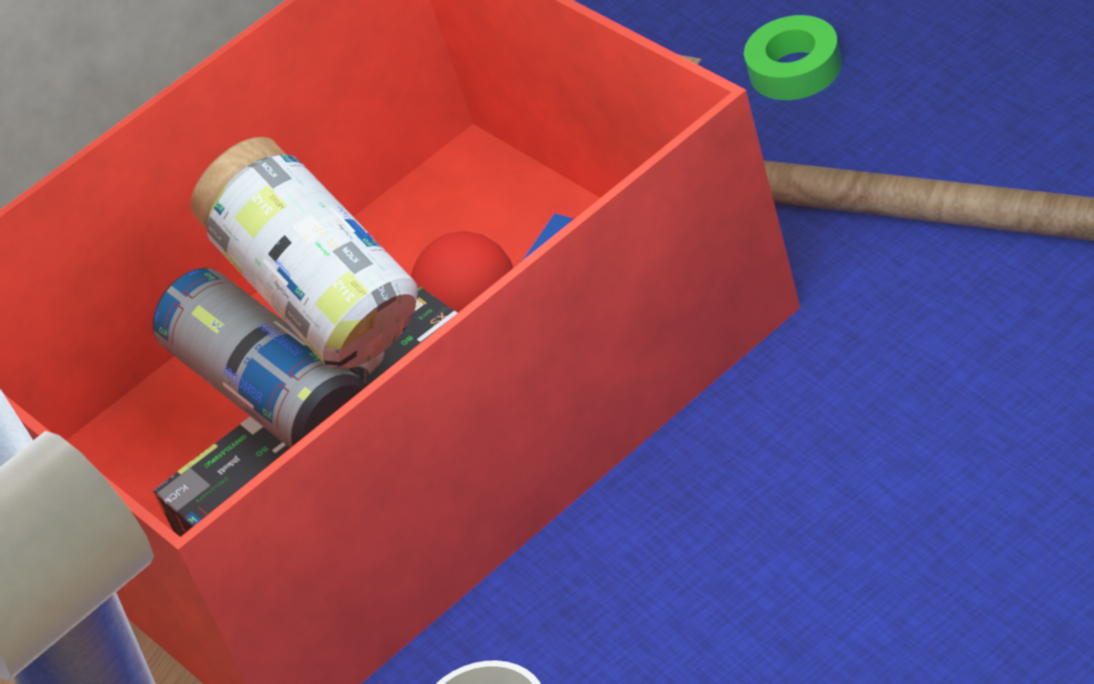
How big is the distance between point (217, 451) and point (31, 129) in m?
0.713

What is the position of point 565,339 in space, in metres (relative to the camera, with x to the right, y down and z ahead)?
(0.010, -0.001, 1.519)

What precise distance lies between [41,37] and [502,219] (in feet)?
1.882

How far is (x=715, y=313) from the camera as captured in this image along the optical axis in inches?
62.86

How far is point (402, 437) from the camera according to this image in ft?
4.810

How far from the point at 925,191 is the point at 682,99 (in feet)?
0.556

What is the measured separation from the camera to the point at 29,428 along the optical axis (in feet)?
4.860

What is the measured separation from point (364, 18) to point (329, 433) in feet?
1.272

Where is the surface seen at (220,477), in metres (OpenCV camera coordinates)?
(-0.180, 0.075, 1.556)

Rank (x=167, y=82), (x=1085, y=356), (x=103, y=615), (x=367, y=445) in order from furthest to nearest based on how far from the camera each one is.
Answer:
(x=167, y=82), (x=1085, y=356), (x=367, y=445), (x=103, y=615)

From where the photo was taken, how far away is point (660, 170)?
1.512 m

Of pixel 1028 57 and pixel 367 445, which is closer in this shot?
pixel 367 445

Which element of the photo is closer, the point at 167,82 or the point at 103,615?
the point at 103,615

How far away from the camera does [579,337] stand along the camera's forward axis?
1526mm

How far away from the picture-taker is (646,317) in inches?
61.30

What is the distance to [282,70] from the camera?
5.587 feet

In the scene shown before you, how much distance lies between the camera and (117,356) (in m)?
1.713
